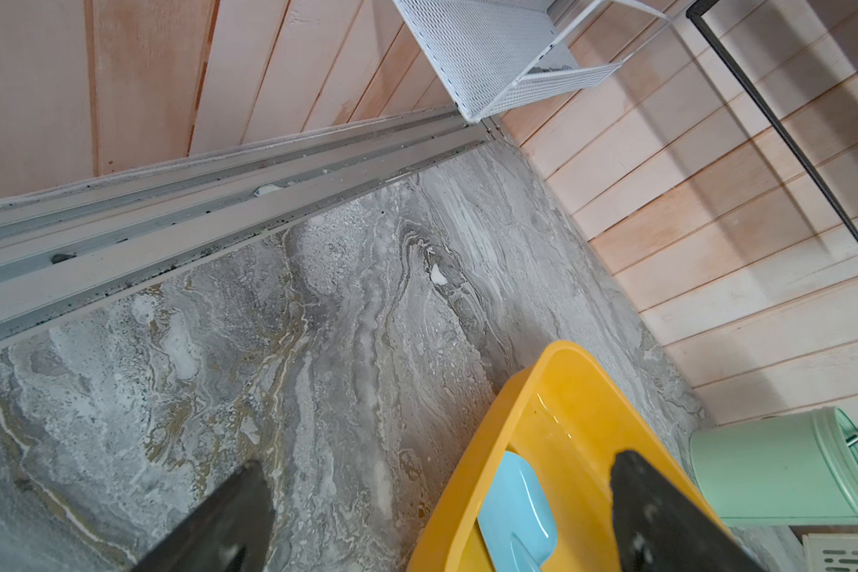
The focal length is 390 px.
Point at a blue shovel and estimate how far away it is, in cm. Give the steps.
Pixel: (515, 514)
Opposite edges: (482, 536), (551, 512)
Span in the image = sqrt((551 - 482)^2 + (536 - 512)^2) = 73 px
True span ≈ 5.2 cm
Distance = focal length * true span / span in the image = 390 * 5.2 / 73 = 27.8 cm
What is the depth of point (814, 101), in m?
0.435
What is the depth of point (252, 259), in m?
0.287
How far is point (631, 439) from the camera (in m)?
0.350
